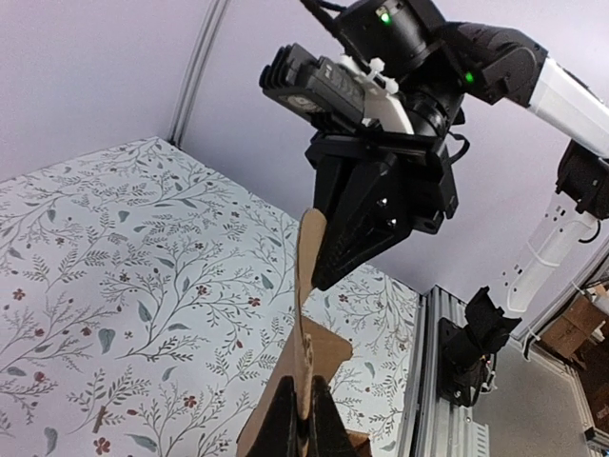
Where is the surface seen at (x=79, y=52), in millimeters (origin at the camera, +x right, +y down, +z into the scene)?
(-371, -284, 401)

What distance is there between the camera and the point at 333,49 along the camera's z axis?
590mm

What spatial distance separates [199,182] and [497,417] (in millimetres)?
719

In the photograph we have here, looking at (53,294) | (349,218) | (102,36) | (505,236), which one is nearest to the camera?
(349,218)

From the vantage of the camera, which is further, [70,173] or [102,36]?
[70,173]

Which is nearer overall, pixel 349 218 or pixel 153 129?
pixel 349 218

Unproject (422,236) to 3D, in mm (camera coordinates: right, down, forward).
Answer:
(263, 29, 672)

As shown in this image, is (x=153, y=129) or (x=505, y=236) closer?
(x=505, y=236)

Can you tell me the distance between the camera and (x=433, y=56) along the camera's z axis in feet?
0.742

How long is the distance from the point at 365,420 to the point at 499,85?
0.388 metres

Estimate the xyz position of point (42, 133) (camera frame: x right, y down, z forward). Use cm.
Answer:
(-44.5, -15.3, 41.9)

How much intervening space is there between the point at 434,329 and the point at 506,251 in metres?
0.249

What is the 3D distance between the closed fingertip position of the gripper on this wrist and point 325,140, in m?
0.165

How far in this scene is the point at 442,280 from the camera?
0.692 m

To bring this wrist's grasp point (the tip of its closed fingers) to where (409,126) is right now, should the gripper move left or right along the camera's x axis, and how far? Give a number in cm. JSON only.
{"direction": "right", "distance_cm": 6.9}

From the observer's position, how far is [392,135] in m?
0.187

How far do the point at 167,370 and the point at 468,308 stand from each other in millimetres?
448

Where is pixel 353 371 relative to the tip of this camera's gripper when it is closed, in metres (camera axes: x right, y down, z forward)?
(0.070, 0.151, 0.317)

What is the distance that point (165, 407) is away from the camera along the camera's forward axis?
0.269 metres

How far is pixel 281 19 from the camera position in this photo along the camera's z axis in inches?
23.54

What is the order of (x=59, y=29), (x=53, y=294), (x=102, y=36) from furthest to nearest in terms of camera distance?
(x=102, y=36), (x=59, y=29), (x=53, y=294)

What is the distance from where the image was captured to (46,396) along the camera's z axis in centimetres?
21.1

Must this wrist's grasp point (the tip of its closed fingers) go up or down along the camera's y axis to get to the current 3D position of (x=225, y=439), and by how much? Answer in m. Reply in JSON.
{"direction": "down", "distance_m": 0.162}

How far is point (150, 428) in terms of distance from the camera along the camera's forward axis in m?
0.244

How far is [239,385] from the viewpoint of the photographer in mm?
328

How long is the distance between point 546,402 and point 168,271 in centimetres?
78.7

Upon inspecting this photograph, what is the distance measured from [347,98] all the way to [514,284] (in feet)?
1.313
